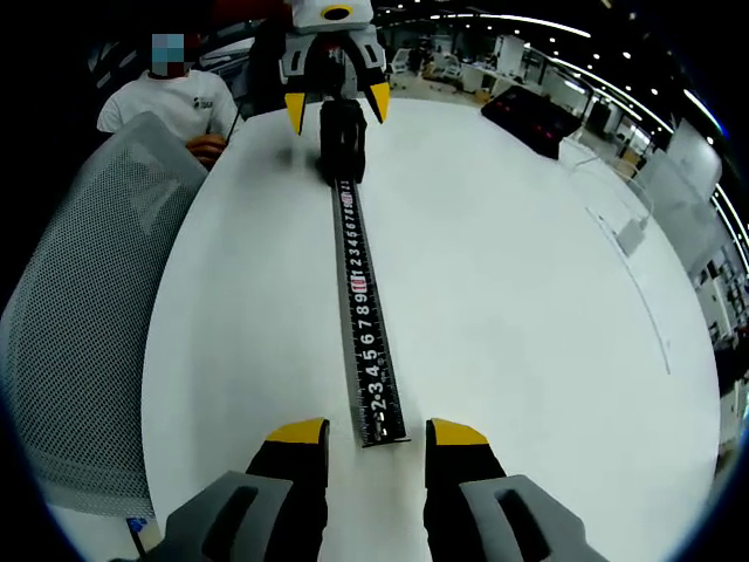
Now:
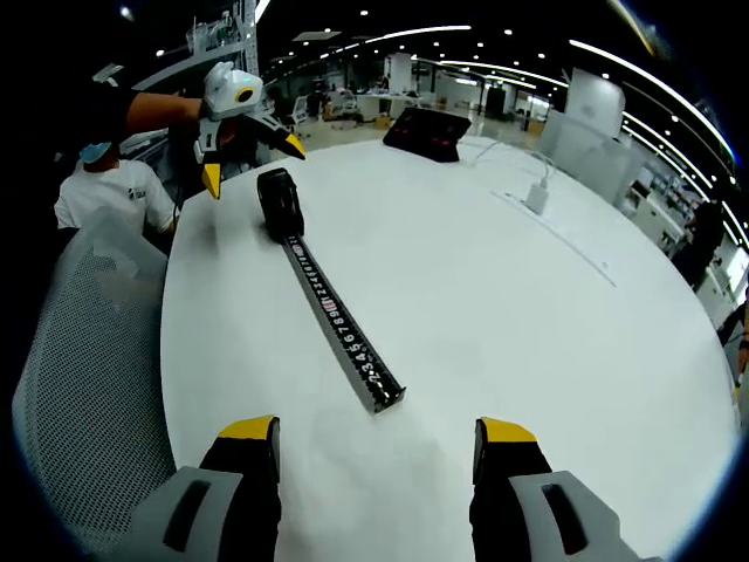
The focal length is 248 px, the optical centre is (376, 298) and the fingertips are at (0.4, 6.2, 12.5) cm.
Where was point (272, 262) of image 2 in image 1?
[314, 206]
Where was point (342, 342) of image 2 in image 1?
[356, 342]
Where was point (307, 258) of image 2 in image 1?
[354, 212]
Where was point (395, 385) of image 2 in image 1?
[400, 427]
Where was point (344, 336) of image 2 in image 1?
[362, 335]
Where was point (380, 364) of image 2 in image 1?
[393, 390]
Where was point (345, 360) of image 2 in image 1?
[352, 367]
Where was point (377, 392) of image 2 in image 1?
[373, 426]
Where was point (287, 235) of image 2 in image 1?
[340, 179]
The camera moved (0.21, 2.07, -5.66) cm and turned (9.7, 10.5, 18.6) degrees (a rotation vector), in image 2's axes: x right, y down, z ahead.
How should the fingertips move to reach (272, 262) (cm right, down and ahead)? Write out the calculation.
Match in image 1: (314, 206)
Lens distortion: too large to triangulate
Depth by eye ≈ 27.6 cm
Right of the camera ≈ -12.5 cm
Down from the camera ≈ -4.2 cm
From the fingertips = (right, down, depth) - fingertips = (-12.5, -4.2, 27.6) - (0.4, 6.2, 12.5) = (-12.9, -10.4, 15.1) cm
Between the fingers? no
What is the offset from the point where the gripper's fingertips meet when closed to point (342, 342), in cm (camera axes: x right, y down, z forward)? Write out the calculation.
Match in image 1: (356, 342)
Lens distortion: small
Without the rotation = (356, 342) rotated by (-9.7, -10.5, -18.6) degrees = (331, 400)
Disparity in y = 400 - 342 = 58 px
Pixels from centre = 400 - 298 = 102 px
Depth = (focal length × move down - pixels from centre × move ahead) / disparity = (248 × 2.07 - 102 × (-5.66)) / 58 = (513.36 - (-577.32)) / 58 = 1090.68 / 58 = 18.8 cm
Right of the camera = (x - centre x) × depth / focal length = (342 - 376) × 18.8 / 248 = -2.6 cm
Down from the camera = (y - centre y) × depth / focal length = (342 - 298) × 18.8 / 248 = 3.3 cm
From the fingertips = (right, down, depth) - fingertips = (-2.6, 3.3, 18.8) - (0.4, 6.2, 12.5) = (-3.0, -2.9, 6.3) cm
Between the fingers? no
